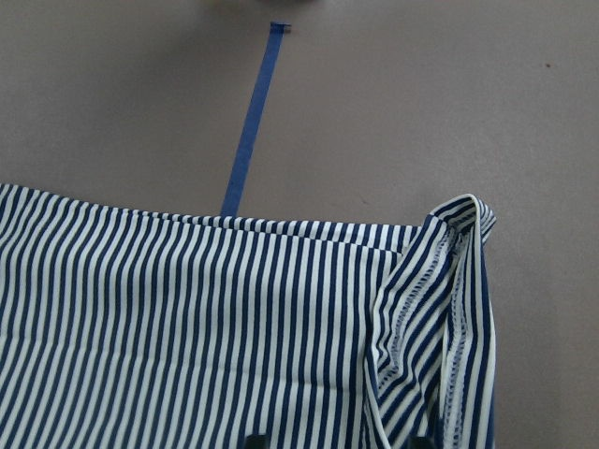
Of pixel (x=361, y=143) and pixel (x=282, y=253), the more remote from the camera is pixel (x=361, y=143).
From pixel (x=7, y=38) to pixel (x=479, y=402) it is 16.0 inches.
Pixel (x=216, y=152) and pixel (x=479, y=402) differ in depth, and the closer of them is pixel (x=479, y=402).
